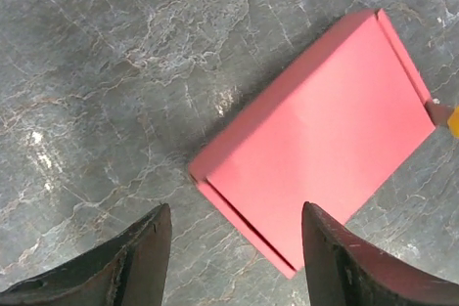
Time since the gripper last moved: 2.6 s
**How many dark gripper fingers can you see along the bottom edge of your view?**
You can see two dark gripper fingers.

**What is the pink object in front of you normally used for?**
It is normally used for holding or packing things.

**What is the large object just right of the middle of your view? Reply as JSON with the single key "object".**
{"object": "box"}

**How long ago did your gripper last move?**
Your gripper last moved 2.6 s ago.

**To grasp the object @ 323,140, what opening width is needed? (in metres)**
Something like 0.085 m.

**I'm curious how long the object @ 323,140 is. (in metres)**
Roughly 0.130 m at its longest.

